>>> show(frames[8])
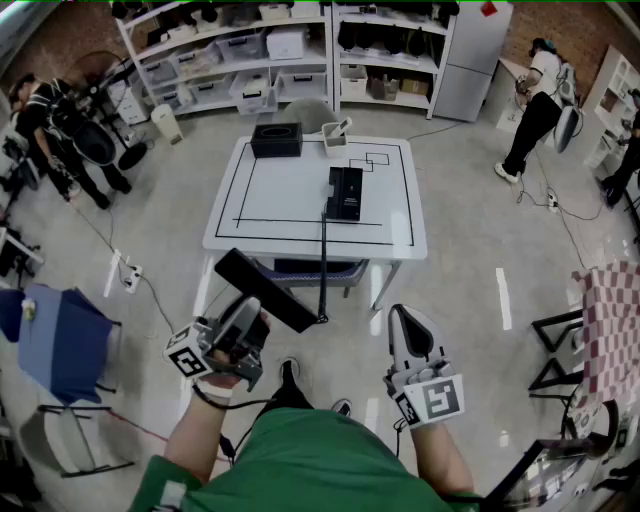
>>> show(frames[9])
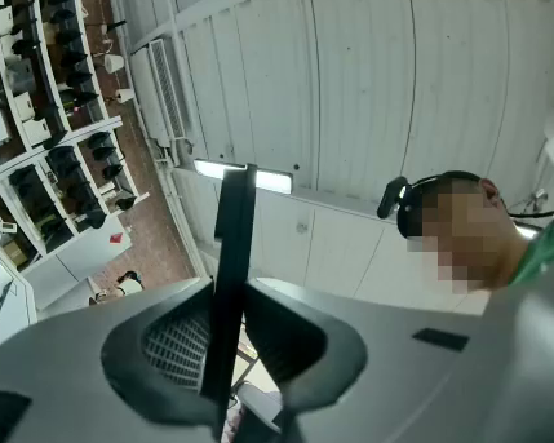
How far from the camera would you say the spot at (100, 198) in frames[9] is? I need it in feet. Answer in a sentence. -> The spot at (100, 198) in frames[9] sits 5.3 ft from the camera.
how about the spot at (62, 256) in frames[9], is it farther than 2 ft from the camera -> yes
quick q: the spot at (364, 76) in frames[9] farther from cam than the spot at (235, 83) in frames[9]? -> no
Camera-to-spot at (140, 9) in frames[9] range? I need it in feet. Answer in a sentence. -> The spot at (140, 9) in frames[9] lies at roughly 4.1 ft from the camera.
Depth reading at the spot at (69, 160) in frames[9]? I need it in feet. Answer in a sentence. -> The estimated depth of the spot at (69, 160) in frames[9] from the camera is 3.9 ft.
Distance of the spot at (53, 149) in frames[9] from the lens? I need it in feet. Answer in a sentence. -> Seen from the camera, the spot at (53, 149) in frames[9] lies at a depth of 3.2 ft.
